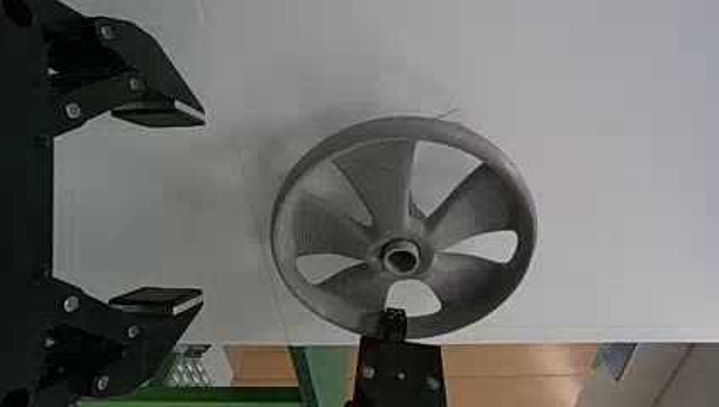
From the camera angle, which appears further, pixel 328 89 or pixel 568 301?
pixel 568 301

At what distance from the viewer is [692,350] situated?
1.377 m

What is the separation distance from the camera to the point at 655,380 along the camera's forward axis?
1484 mm

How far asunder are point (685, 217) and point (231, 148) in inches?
22.90

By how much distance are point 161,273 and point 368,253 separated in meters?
0.367

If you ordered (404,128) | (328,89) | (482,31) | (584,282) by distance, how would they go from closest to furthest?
(404,128), (482,31), (328,89), (584,282)

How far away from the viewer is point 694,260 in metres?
0.506

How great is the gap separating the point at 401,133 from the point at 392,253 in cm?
14.3

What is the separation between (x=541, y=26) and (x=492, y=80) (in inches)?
2.51

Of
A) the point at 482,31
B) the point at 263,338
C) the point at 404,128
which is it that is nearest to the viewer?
the point at 404,128

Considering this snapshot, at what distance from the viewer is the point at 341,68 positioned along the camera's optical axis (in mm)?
381

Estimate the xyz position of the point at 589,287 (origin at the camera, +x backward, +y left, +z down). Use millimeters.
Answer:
(-542, -344, 121)

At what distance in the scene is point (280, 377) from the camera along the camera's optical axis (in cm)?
179.6

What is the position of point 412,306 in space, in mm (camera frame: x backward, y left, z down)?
(-578, -86, 158)

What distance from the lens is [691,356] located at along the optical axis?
1379mm

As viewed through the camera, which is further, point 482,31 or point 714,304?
point 714,304

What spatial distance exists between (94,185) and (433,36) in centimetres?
46.2

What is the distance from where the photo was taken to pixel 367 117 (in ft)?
1.346

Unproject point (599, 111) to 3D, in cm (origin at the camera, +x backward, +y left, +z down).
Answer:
(-39.4, -26.1, -10.3)

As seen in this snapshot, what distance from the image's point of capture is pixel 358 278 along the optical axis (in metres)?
0.444

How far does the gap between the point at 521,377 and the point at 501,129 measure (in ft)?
5.027

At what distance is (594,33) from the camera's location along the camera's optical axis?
35.1 cm

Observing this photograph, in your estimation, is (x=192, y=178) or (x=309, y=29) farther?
(x=192, y=178)
